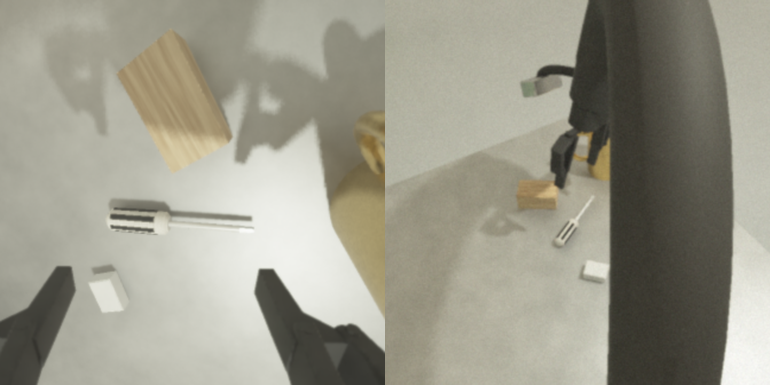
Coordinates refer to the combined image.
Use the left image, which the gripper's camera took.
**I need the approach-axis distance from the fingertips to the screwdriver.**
8.6 centimeters

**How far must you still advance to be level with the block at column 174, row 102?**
7.3 centimeters

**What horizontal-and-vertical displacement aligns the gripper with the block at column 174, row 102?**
right 0.5 centimeters; up 7.1 centimeters

